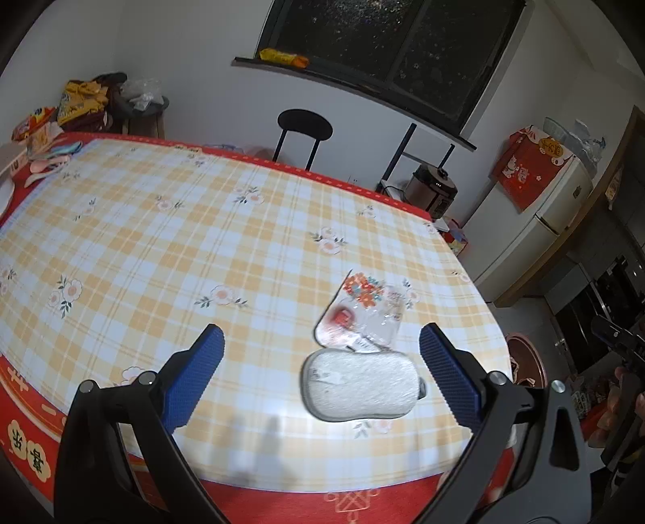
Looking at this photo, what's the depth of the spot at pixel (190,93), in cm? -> 95.1
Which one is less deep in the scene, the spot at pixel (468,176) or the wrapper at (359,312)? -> wrapper at (359,312)
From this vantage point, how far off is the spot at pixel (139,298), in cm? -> 25.9
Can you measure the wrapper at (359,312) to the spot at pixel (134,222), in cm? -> 39.9
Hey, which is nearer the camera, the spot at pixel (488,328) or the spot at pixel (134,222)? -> spot at pixel (134,222)
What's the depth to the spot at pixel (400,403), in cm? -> 26.5
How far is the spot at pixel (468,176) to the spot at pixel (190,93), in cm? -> 191.2
